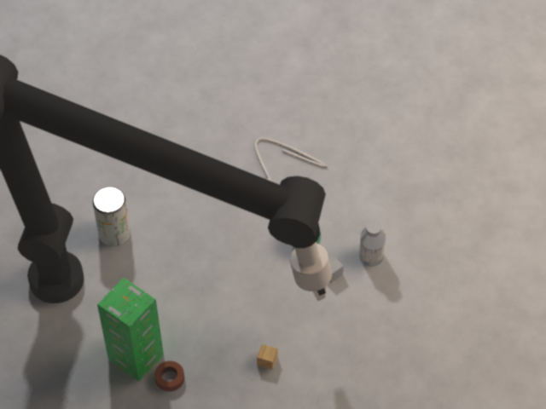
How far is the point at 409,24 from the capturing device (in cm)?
341.9

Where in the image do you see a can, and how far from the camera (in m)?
[112, 216], 2.993 m

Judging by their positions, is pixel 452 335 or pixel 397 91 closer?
pixel 452 335

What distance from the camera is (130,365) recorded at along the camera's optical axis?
2872 mm

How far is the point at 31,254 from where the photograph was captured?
2.880 meters

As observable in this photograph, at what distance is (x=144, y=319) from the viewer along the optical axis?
277.2 centimetres

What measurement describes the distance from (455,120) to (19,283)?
99.1 centimetres

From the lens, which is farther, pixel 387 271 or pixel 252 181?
pixel 387 271

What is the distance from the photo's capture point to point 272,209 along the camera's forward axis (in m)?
2.596

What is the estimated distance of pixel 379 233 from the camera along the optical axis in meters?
2.977

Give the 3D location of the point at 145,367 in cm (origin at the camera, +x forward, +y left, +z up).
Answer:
(289.4, 24.4, -31.2)

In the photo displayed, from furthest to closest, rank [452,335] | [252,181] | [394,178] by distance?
[394,178] > [452,335] > [252,181]

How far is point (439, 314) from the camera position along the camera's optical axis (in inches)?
117.43

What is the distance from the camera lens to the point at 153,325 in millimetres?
2817

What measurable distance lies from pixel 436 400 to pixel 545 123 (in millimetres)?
720

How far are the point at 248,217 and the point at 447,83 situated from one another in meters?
0.558

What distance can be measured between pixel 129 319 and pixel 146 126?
0.641 metres

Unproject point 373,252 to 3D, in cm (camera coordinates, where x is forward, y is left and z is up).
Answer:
(300.6, -19.9, -9.6)
